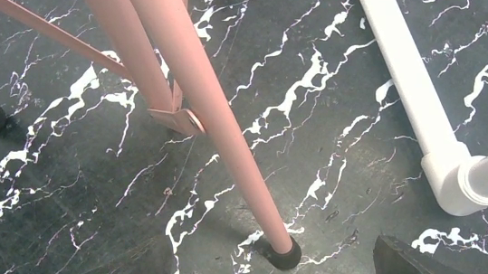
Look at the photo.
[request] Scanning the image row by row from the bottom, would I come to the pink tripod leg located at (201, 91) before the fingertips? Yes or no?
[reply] No.
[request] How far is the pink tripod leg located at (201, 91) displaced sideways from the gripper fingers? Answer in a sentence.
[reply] It's 24 millimetres to the left.
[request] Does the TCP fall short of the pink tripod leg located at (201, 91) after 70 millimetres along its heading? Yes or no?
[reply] No
